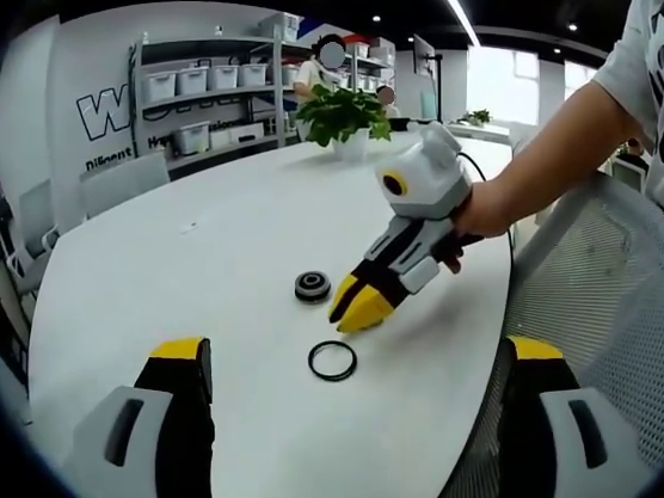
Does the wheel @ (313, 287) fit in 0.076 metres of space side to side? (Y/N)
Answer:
Y
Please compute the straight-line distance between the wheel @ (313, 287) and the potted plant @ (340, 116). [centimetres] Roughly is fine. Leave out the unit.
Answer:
72
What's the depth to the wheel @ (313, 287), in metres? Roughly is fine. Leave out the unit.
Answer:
0.28
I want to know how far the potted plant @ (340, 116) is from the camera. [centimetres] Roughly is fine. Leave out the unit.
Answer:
84
